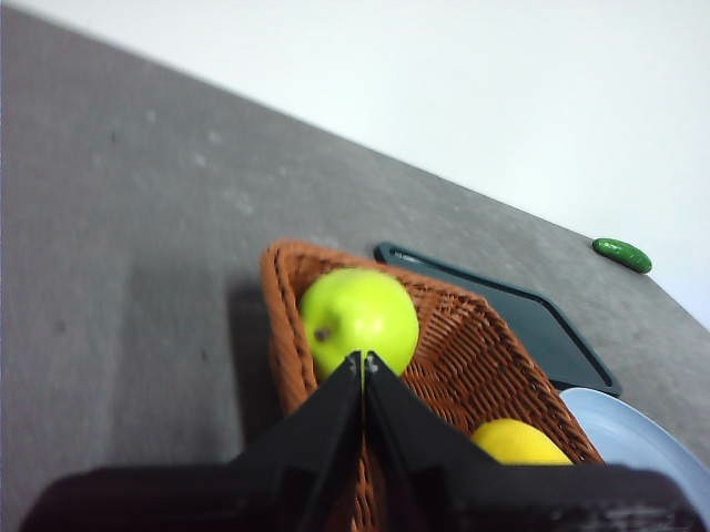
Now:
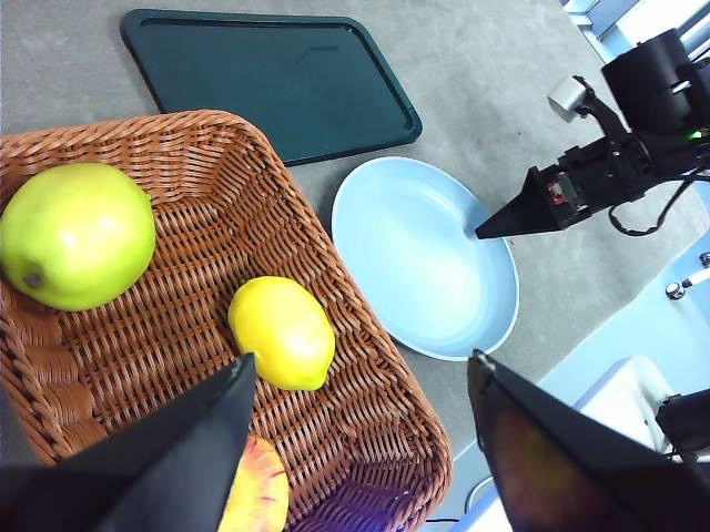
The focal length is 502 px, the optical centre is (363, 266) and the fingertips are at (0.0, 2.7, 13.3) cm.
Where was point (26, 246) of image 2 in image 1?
[334, 299]
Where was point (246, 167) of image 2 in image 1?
[480, 340]
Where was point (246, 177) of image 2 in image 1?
[478, 350]
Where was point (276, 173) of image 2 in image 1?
[514, 343]
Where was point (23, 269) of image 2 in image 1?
[320, 323]
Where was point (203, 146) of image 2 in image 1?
[445, 313]
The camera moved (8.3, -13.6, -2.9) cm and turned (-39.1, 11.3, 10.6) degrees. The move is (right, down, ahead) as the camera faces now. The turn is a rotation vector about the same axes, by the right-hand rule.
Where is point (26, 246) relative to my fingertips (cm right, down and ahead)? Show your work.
Match in image 1: (334, 299)
Lens distortion: small
Without the rotation = (334, 299) rotated by (39.1, -11.3, -10.6) degrees = (180, -77)
Shift in y = -77 - 246 = -323 px
Pixels from centre = -77 - 266 = -343 px
Depth = (focal length * move down - pixels from centre * move ahead) / shift = (502 * (-13.6) - (-343) * (-2.9)) / (-323) = (-6827.2 - 994.7) / (-323) = -7821.9 / (-323) = 24.2 cm
Right of the camera ~ -16.1 cm
Down from the camera ~ -1.0 cm
Offset = (right, down, depth) - fingertips = (-16.1, -1.0, 24.2) - (0.0, 2.7, 13.3) = (-16.1, -3.7, 10.9) cm
Is that point where the fingertips would close? no
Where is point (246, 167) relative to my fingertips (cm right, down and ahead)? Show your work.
Match in image 1: (480, 340)
Lens distortion: small
Without the rotation = (480, 340) rotated by (39.1, -11.3, -10.6) degrees = (363, -46)
Shift in y = -46 - 167 = -213 px
Pixels from centre = -46 - 266 = -312 px
Depth = (focal length * move down - pixels from centre * move ahead) / shift = (502 * (-13.6) - (-312) * (-2.9)) / (-213) = (-6827.2 - 904.8) / (-213) = -7732 / (-213) = 36.3 cm
Right of the camera = (x - centre x) * depth / focal length = (246 - 363) * 36.3 / 502 = -8.5 cm
Down from the camera = (y - centre y) * depth / focal length = (167 - 266) * 36.3 / 502 = -7.2 cm
Offset = (right, down, depth) - fingertips = (-8.5, -7.2, 36.3) - (0.0, 2.7, 13.3) = (-8.5, -9.9, 23.0) cm
Is that point where the fingertips would close? no
